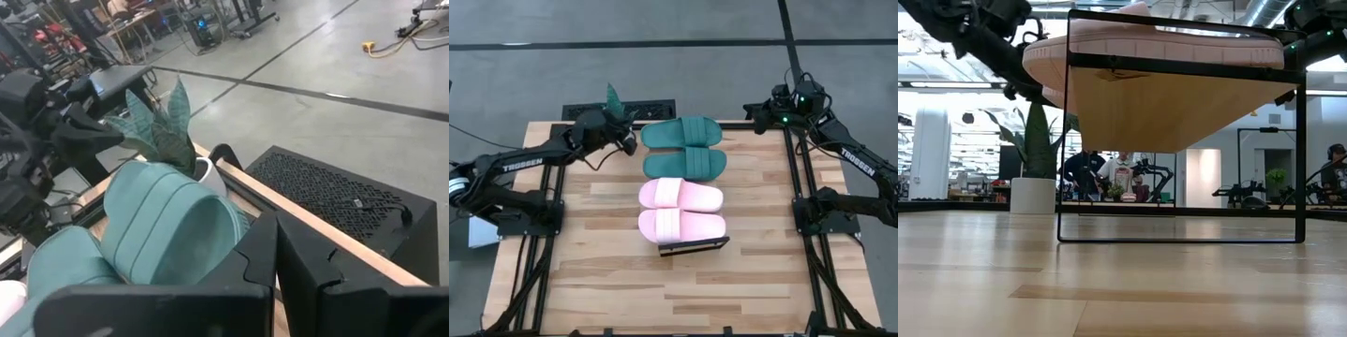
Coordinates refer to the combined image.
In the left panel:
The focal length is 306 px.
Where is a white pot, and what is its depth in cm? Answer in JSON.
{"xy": [203, 170], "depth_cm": 57.0}
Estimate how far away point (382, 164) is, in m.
1.644
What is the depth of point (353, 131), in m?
1.958
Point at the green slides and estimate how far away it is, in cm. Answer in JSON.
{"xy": [170, 224], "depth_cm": 22.8}
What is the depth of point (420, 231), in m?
0.709
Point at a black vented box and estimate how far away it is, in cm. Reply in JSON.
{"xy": [348, 195], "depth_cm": 82.1}
